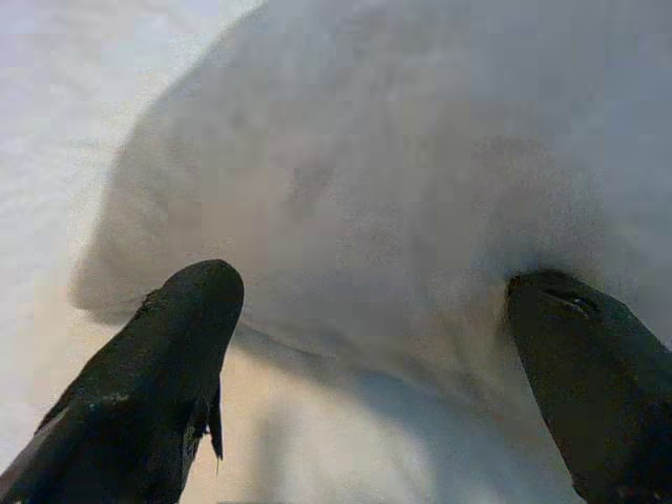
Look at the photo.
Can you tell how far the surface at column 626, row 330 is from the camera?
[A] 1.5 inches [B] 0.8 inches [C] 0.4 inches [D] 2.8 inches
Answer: D
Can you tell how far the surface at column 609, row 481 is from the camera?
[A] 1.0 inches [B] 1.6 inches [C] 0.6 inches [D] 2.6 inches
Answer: D
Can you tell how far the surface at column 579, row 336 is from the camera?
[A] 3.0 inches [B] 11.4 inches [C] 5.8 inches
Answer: A
